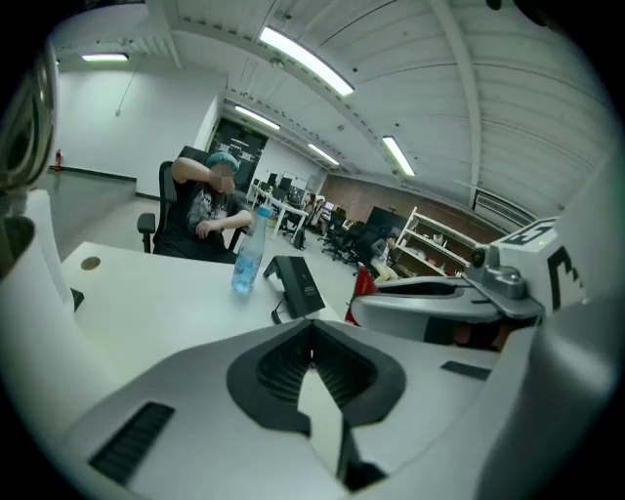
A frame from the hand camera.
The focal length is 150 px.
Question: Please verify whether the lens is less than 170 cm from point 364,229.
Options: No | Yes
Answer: No

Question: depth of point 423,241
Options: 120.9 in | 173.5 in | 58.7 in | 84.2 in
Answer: 120.9 in

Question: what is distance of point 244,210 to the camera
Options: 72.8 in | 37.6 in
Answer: 37.6 in

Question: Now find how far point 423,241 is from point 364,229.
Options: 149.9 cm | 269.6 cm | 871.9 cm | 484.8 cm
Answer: 149.9 cm

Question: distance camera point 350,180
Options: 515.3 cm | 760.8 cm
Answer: 515.3 cm

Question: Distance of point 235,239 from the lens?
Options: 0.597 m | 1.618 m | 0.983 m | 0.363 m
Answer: 0.983 m

